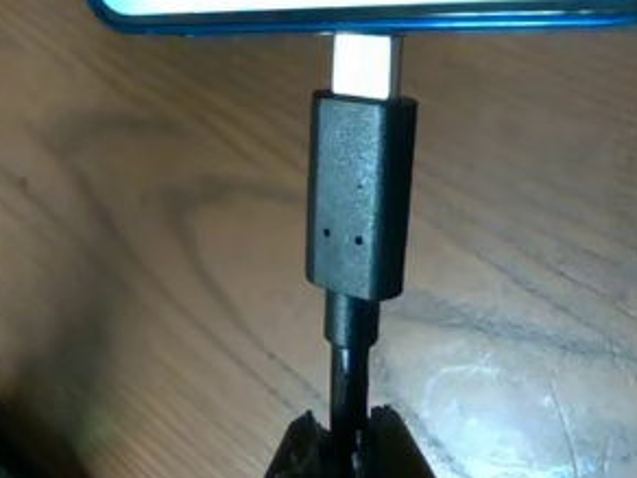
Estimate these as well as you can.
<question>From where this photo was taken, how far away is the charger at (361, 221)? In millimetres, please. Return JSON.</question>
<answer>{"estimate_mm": 79}</answer>
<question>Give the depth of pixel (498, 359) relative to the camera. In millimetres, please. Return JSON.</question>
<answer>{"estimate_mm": 257}</answer>
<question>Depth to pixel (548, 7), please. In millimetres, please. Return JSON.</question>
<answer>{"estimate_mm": 60}</answer>
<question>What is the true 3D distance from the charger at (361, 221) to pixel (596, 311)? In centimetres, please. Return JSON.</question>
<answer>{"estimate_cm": 18.5}</answer>
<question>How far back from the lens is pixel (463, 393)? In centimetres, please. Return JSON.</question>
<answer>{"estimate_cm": 26.4}</answer>
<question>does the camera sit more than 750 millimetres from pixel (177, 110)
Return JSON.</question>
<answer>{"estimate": false}</answer>
